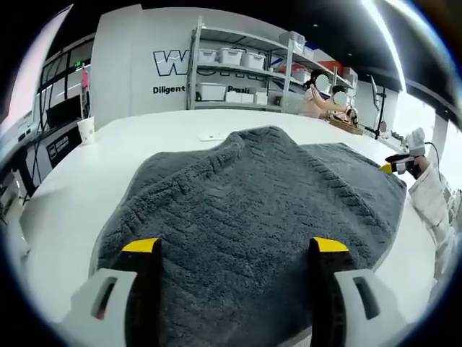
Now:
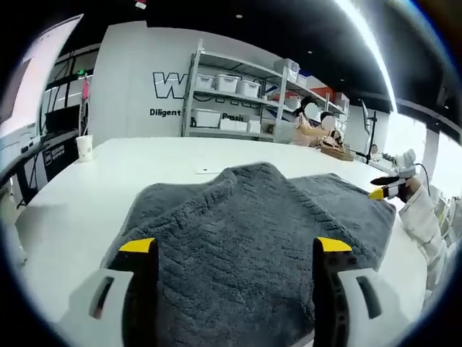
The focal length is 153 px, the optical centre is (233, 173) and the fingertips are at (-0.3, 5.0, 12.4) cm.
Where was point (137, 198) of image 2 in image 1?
[139, 168]
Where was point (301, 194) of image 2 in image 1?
[312, 158]
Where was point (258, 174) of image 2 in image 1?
[267, 138]
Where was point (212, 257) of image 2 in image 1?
[218, 224]
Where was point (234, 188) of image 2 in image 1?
[241, 151]
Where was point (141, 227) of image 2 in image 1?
[140, 194]
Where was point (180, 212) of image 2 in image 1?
[182, 176]
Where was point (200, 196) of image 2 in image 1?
[205, 160]
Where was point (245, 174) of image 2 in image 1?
[253, 138]
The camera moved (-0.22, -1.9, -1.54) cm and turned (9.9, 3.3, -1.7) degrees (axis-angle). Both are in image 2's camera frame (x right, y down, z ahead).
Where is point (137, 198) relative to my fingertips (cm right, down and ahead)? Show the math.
Match in image 1: (139, 168)
Lens distortion: too large to triangulate
Depth by eye ≈ 22.0 cm
Right of the camera ≈ -16.4 cm
Down from the camera ≈ 4.3 cm
Offset = (right, down, depth) − fingertips = (-16.4, 4.3, 22.0) − (-0.3, 5.0, 12.4) = (-16.1, -0.7, 9.6) cm
Would closing now pinch that exact spot? no
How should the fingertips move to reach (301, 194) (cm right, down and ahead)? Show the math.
Match in image 1: (312, 158)
Lens distortion: small
Corrected for the turn = (312, 158) rotated by (-9.9, -3.3, 1.7) degrees = (301, 187)
Shift in y = 187 − 194 = -7 px, too small to triangulate
Depth by eye ≈ 29.1 cm
Right of the camera ≈ 13.9 cm
Down from the camera ≈ 4.2 cm
Offset = (right, down, depth) − fingertips = (13.9, 4.2, 29.1) − (-0.3, 5.0, 12.4) = (14.2, -0.8, 16.7) cm
Would closing now pinch that exact spot? no
